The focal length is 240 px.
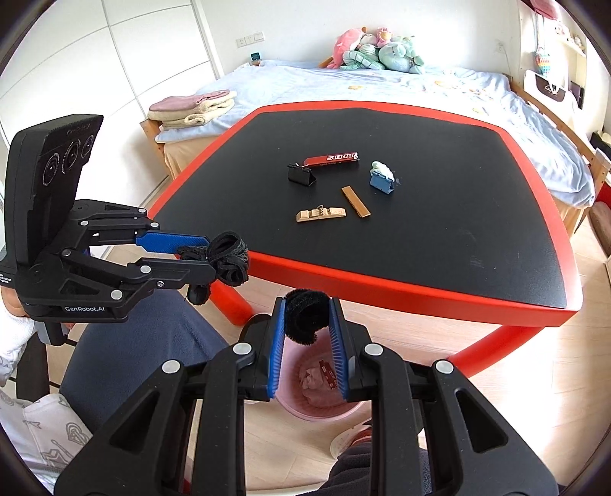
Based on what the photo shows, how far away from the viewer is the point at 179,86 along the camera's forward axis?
128.9cm

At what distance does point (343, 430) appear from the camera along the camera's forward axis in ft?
1.53

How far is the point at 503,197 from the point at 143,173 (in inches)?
69.69

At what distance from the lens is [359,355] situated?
7.6 centimetres

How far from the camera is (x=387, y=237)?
0.24 meters

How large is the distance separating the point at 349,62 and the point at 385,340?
4.738ft

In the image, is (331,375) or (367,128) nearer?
(367,128)

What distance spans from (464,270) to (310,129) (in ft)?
1.29

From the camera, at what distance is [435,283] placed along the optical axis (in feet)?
0.66

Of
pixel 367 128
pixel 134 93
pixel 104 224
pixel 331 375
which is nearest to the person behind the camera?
pixel 104 224

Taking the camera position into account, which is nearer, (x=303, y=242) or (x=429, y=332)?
(x=303, y=242)

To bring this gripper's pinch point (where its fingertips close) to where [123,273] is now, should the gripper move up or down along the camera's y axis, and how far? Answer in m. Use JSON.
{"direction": "up", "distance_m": 0.022}

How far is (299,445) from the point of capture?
0.46m

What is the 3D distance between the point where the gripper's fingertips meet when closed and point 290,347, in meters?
0.40

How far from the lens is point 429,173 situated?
30.1 centimetres

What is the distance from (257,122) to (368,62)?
1004 mm

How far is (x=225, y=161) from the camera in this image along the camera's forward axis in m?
0.42

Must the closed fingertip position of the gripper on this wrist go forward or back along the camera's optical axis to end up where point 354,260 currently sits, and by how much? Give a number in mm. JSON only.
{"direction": "forward", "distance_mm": 106}

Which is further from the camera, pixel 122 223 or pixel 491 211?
pixel 491 211

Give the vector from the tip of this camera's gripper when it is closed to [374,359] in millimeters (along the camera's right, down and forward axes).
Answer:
(22, 1, -59)

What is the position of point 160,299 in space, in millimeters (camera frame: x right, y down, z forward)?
(-189, 68, 260)

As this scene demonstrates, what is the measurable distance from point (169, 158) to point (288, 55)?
119.9 centimetres

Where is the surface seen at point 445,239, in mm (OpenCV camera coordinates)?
(156, -8, 228)

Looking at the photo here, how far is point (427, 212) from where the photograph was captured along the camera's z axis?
25.6 cm

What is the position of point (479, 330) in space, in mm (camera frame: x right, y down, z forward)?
(531, 253, 539)

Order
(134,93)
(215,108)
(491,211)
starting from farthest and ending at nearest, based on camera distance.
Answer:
(134,93)
(215,108)
(491,211)

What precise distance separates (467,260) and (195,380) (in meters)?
0.26
